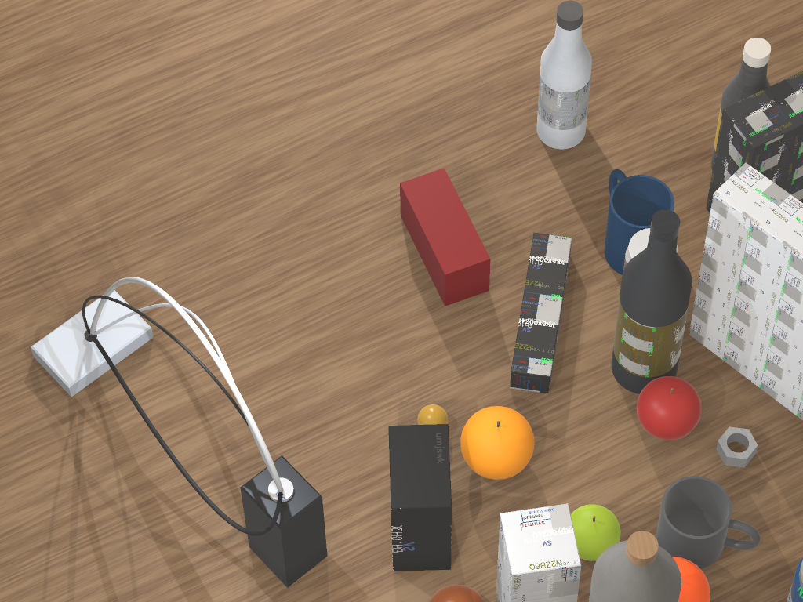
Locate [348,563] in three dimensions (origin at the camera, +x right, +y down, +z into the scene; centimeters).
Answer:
(-5.8, 28.8, 264.1)

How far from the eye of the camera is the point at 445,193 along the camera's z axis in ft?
9.227

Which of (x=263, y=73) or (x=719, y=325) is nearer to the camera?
(x=719, y=325)

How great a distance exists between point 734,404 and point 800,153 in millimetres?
296

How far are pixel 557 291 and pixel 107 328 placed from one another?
1.701 ft

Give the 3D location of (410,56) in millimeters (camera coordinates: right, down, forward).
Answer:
(11, -306, 3005)

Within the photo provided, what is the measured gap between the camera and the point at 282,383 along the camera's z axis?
2.761 m

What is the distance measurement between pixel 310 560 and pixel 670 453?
42.6 centimetres

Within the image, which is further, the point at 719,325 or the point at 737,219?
the point at 719,325

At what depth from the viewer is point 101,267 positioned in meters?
2.846

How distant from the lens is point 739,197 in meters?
2.536

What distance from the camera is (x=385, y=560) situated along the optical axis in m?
2.642

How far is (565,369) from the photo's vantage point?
108.90 inches

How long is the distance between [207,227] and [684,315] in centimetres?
60.2

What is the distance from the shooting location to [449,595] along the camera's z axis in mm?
2549

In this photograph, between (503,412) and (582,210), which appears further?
(582,210)

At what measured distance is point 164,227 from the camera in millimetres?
2875
